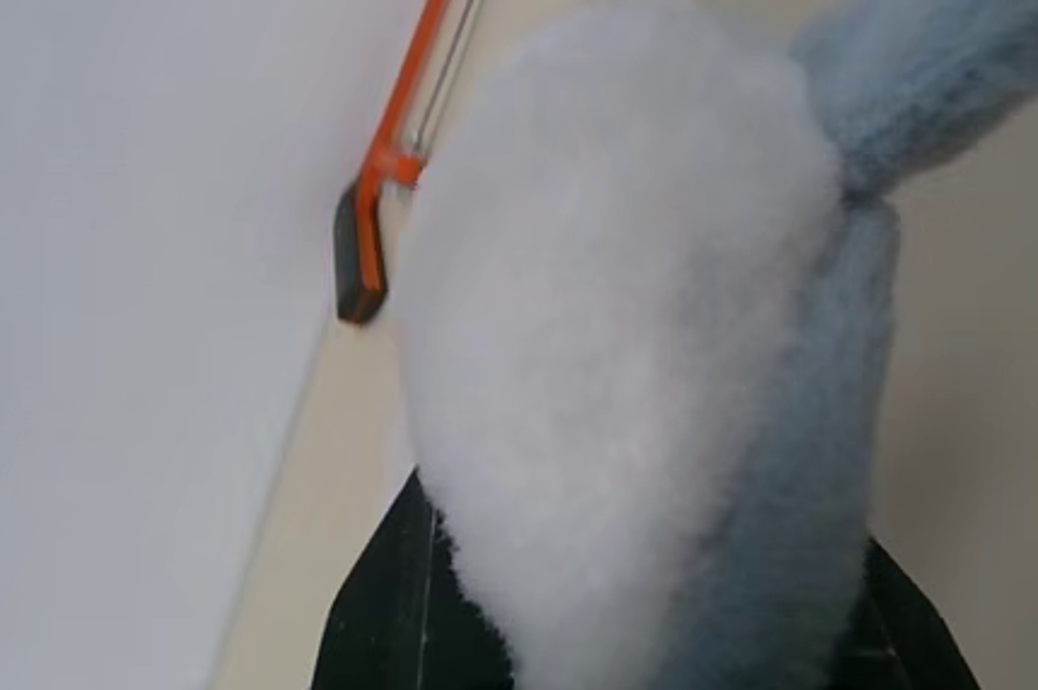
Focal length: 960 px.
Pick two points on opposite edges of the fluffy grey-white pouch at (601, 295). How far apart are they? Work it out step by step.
True size ≈ 3.9 cm
Endpoints: (412, 218), (874, 408)
Size in pixels = √((874 - 412)² + (408 - 218)²) = 500 px
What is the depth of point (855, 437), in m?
0.063
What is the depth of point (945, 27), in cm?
6.2
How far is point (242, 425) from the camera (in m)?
0.598
